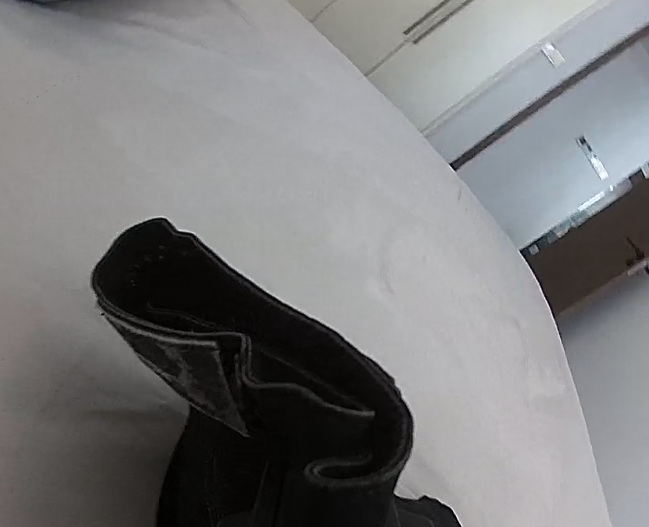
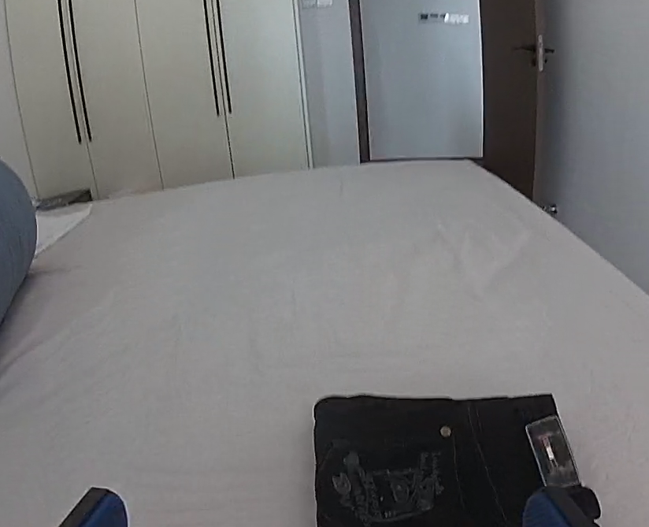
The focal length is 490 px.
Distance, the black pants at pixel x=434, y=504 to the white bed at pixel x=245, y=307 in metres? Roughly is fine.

Estimated: 0.5 m.

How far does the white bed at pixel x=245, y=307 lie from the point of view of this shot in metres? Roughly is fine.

The depth is 0.9 m.

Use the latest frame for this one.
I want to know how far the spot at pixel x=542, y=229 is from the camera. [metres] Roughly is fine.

Roughly 1.1 m from the viewpoint.

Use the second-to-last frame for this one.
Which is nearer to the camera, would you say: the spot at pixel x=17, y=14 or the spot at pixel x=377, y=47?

It's the spot at pixel x=17, y=14.

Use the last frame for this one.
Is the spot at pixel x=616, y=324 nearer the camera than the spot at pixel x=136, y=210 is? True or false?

True.

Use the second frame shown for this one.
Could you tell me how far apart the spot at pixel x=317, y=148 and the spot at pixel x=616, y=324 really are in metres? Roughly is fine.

roughly 2.1 m

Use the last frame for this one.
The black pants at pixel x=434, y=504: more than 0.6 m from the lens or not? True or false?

False.

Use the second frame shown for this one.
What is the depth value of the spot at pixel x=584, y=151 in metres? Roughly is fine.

It's about 1.9 m away.

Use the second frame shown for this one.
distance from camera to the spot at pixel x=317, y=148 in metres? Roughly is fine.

2.6 m from the camera.

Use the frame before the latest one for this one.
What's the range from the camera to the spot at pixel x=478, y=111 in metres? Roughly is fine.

Approximately 2.6 m.

